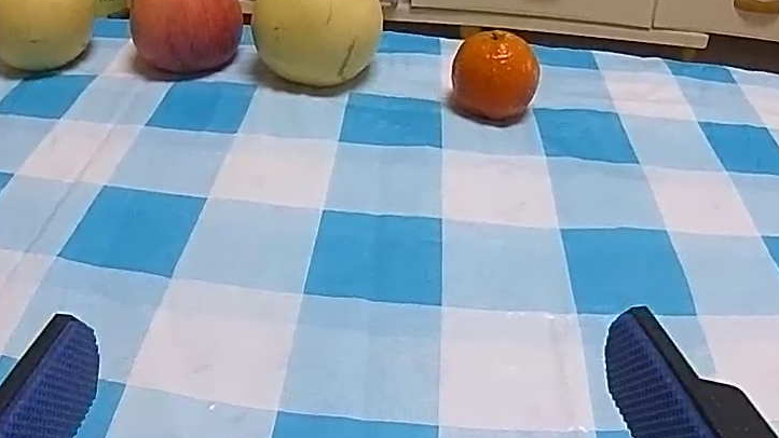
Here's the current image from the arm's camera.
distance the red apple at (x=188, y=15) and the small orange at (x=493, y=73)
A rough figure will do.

7 inches.

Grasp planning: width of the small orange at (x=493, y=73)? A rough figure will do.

2 inches.

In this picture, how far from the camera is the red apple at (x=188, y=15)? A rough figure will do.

16 inches.

